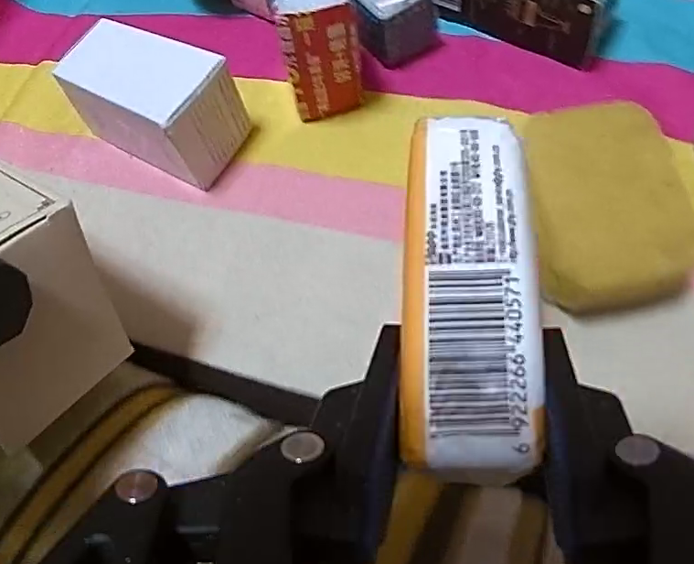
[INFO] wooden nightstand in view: nope
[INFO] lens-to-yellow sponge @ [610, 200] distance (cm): 15.6
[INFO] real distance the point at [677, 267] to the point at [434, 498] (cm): 9.7
